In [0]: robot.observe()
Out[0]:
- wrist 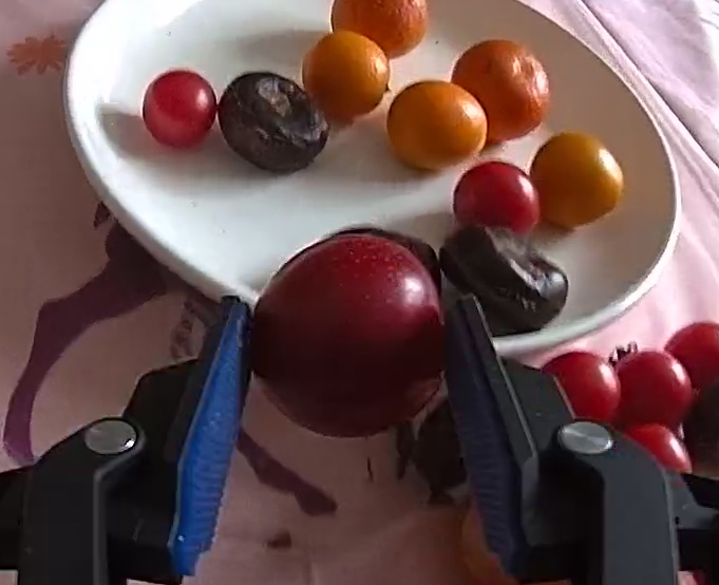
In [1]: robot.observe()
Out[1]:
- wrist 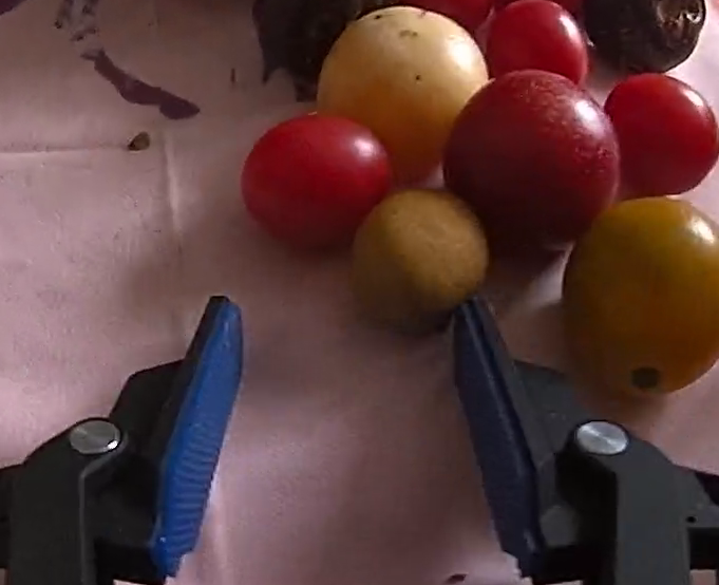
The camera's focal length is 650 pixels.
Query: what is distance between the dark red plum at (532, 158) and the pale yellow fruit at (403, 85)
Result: 34 mm
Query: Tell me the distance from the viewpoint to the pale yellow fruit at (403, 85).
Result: 136 mm
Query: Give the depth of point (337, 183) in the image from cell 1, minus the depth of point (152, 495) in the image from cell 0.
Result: 48 mm
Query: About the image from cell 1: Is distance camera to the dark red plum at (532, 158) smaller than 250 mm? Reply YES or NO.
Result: YES
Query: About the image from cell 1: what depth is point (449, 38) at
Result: 142 mm
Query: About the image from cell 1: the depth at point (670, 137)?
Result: 140 mm
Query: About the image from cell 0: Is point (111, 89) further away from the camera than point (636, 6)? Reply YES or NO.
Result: NO
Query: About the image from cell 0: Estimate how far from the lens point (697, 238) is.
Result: 283 mm
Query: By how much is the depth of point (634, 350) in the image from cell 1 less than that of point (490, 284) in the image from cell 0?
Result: 79 mm
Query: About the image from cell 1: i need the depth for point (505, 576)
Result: 102 mm
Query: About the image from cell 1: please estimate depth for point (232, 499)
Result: 112 mm
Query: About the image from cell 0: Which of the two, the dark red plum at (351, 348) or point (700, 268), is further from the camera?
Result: point (700, 268)
